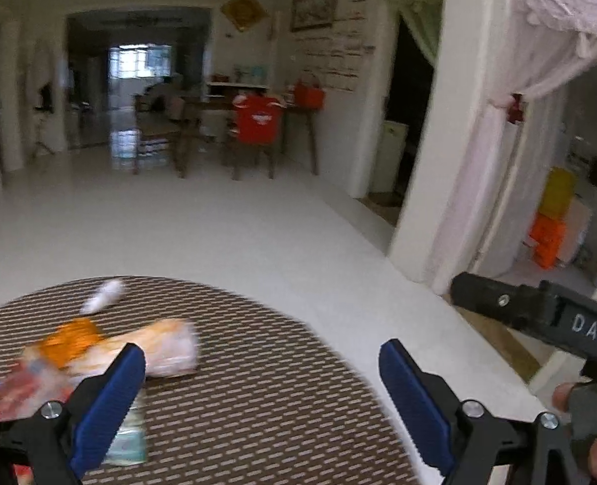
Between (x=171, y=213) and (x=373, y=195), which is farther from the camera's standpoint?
(x=373, y=195)

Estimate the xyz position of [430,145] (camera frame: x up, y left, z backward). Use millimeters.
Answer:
(556, -761, -1591)

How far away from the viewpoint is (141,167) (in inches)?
113.26

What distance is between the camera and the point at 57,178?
8.021 ft

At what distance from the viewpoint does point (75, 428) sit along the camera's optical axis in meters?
0.054

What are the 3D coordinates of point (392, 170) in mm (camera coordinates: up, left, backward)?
(770, -1011, -3125)

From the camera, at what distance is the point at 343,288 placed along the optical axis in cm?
166.2

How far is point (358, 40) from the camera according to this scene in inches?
95.74

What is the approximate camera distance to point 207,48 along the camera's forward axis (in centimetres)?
368.1

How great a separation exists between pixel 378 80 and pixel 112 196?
2.488 meters

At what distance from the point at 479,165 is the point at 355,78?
1.697 m

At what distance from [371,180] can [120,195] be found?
2355 mm

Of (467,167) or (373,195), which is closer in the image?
(467,167)

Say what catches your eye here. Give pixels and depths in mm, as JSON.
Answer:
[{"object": "pale pink-and-orange crinkled plastic bag", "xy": [171, 346], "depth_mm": 254}, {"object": "greenish packet", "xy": [131, 442], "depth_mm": 191}, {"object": "red wrapper", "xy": [18, 394], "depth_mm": 167}, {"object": "orange wrapper", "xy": [70, 341], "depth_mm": 247}]

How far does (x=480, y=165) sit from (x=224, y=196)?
6.235ft

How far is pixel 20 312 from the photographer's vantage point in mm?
271

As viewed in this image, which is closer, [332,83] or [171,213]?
[171,213]

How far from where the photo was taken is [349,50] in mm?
2563
